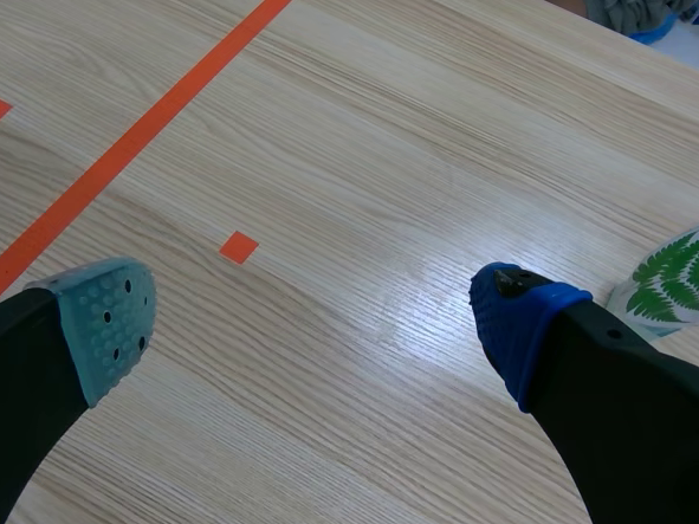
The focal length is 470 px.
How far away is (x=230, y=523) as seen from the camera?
251mm

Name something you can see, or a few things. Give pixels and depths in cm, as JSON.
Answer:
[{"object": "fern card", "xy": [677, 278], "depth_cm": 28.1}]

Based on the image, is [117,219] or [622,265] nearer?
[117,219]

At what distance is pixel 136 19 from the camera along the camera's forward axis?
1.314ft

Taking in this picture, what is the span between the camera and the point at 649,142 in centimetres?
40.3

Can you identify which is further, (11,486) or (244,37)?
(244,37)

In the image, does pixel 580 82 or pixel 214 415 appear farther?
pixel 580 82

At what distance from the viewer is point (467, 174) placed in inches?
14.50

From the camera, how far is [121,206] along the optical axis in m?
0.32

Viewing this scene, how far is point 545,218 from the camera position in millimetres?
359

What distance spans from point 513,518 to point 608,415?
0.23 metres

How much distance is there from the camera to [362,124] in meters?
0.38

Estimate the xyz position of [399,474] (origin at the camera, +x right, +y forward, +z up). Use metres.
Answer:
(0.029, 0.270, -0.126)

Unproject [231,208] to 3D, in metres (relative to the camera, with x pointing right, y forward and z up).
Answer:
(-0.085, 0.333, 0.038)

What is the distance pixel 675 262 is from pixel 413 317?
171 mm

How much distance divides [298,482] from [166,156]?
0.24 metres

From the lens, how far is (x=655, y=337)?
0.965 feet

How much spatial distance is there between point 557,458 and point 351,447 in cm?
12.9
